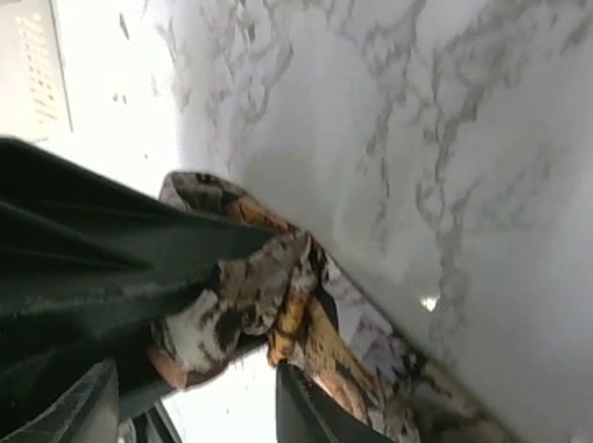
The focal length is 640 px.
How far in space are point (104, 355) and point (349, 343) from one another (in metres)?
0.06

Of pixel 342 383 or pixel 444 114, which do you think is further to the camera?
pixel 342 383

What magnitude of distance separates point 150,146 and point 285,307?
0.400ft

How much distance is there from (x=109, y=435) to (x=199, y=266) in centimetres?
4.7

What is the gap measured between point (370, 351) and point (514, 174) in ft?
0.18

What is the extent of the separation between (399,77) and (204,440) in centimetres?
23.5

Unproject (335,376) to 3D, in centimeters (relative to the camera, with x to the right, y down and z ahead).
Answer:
(0.9, 3.7, 15.4)

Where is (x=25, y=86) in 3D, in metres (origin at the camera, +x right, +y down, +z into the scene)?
(-0.153, -0.077, 0.354)

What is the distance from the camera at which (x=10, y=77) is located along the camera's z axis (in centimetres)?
34.7

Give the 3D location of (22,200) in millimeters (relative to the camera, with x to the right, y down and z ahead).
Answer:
(-72, -6, 162)

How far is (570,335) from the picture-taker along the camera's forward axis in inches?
4.08

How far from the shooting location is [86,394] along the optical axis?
112mm

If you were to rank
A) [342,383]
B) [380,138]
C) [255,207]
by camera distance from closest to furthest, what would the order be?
[380,138], [342,383], [255,207]

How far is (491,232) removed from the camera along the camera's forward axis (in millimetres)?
113

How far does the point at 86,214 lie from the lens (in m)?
0.16

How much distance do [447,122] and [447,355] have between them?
0.05m

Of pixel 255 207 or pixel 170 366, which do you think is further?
pixel 255 207

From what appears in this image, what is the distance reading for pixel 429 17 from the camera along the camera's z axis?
11.3 centimetres

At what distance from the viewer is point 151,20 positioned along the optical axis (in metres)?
0.22

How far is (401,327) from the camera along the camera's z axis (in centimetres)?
14.1

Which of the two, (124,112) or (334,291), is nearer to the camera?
(334,291)

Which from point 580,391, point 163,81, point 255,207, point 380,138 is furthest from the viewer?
point 163,81

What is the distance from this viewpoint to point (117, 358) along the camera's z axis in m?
0.16
